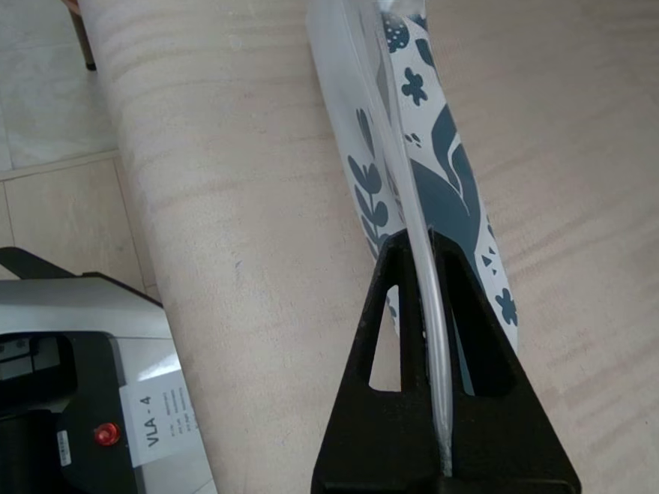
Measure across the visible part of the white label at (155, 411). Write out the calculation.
Real size ≈ 10.3 cm
Opposite edges: (146, 379), (168, 455)
Apparent size = √((168 − 146)² + (455 − 379)²) = 79 px
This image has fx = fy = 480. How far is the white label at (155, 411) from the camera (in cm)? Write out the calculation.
Distance = focal length × real size / apparent size = 480 × 10.3 / 79 = 62.6 cm
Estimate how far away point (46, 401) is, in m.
0.66
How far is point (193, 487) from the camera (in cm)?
61.3
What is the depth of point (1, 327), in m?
0.64
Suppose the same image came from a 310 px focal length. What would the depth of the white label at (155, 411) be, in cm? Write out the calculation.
Distance = focal length × real size / apparent size = 310 × 10.3 / 79 = 40.4 cm
